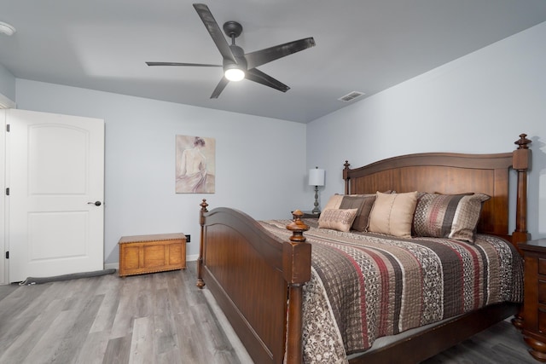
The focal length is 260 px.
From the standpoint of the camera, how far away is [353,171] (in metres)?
3.79

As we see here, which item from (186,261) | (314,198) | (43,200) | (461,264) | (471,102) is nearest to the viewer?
(461,264)

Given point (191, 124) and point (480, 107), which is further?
point (191, 124)

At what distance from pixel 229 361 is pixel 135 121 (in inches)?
133

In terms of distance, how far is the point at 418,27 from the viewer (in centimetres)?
212

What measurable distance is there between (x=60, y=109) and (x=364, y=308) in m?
4.17

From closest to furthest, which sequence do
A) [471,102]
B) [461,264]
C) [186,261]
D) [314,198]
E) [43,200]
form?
1. [461,264]
2. [471,102]
3. [43,200]
4. [186,261]
5. [314,198]

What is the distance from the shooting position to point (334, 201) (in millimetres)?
3025

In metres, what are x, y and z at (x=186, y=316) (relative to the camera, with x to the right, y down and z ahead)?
(-0.75, 1.17, 2.24)

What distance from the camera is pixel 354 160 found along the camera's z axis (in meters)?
3.87

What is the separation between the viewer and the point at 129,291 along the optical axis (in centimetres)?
277

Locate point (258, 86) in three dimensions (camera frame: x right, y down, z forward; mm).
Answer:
(-181, -1227, 3307)

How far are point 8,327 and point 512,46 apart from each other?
478cm

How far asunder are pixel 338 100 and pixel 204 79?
1.91 metres

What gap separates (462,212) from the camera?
6.74 ft

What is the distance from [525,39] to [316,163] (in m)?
3.02

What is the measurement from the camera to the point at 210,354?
1.74 metres

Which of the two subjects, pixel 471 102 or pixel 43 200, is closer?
pixel 471 102

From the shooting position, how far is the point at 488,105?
2389mm

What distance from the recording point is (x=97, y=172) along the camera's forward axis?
3.40m

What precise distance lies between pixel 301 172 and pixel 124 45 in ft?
11.3

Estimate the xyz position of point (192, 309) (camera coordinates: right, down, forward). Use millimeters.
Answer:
(-742, 1178, 2369)
